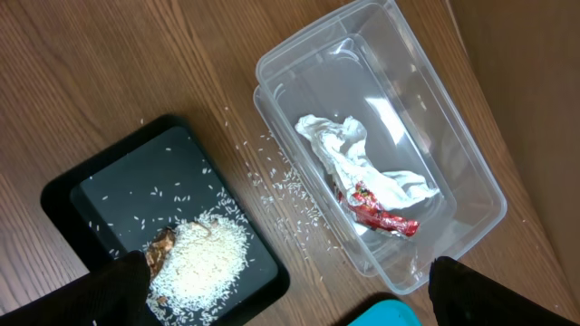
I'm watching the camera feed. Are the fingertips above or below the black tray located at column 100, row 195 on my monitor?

below

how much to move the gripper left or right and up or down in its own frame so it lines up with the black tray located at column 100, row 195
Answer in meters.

0.242 meters left, 0.125 meters down

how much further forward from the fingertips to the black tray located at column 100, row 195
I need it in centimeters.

24.3 centimeters

